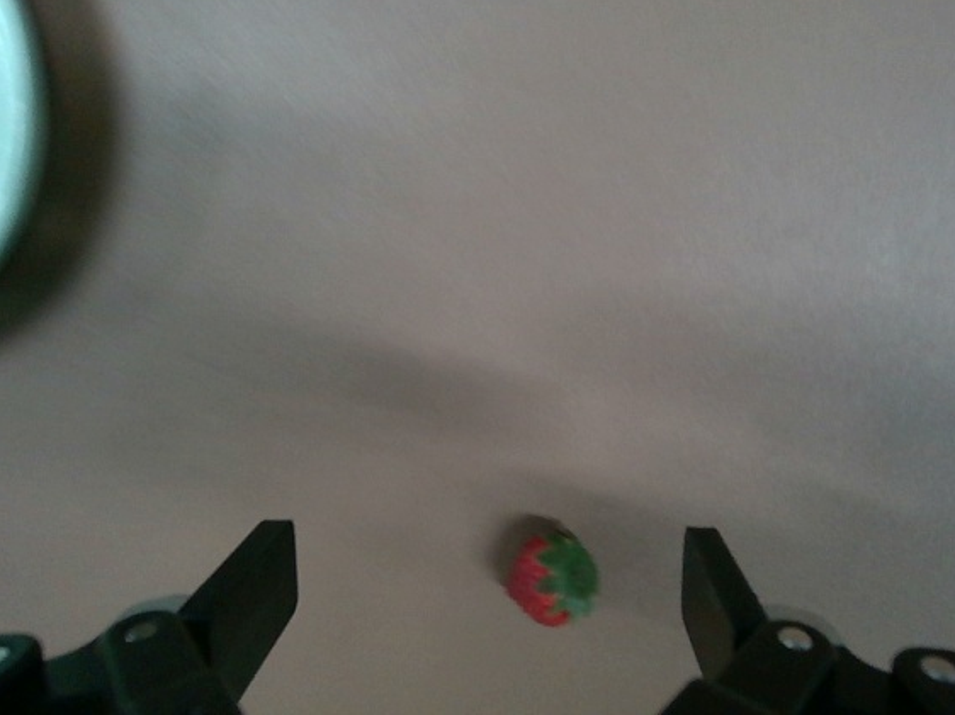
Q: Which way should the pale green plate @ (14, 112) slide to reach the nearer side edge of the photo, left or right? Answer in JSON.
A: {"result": "left"}
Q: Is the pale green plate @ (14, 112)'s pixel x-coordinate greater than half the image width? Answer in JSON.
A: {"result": "no"}
